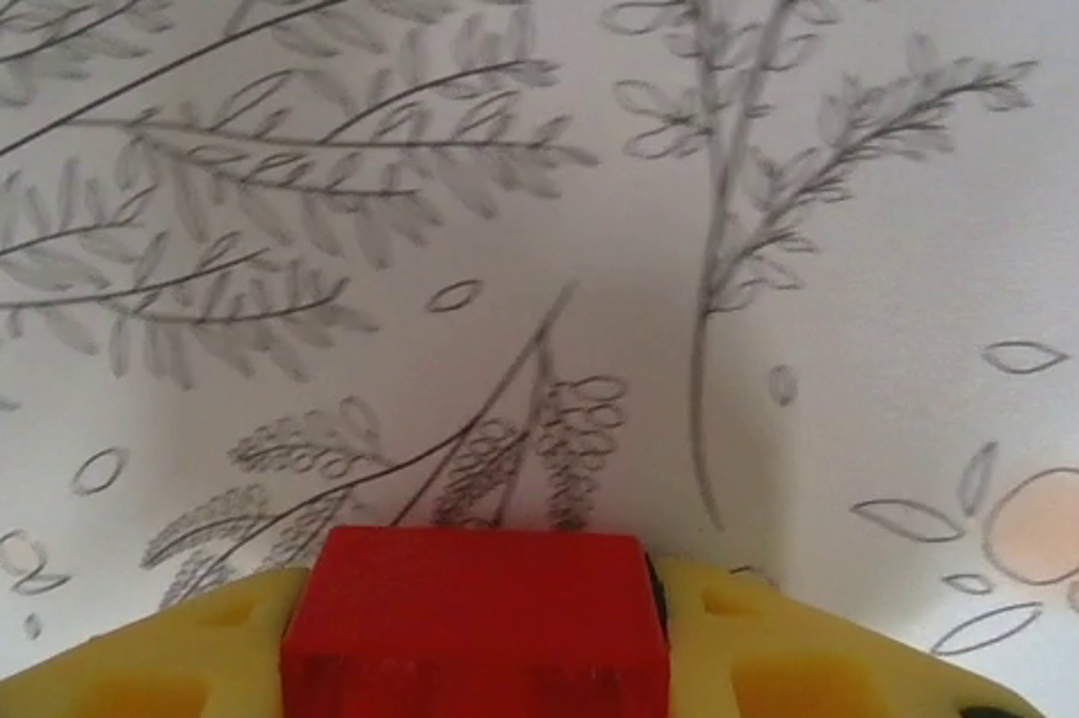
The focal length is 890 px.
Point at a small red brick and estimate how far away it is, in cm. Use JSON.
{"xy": [475, 641], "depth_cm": 7.4}
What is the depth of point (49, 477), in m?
0.104
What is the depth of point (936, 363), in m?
0.085
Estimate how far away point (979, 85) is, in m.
0.079
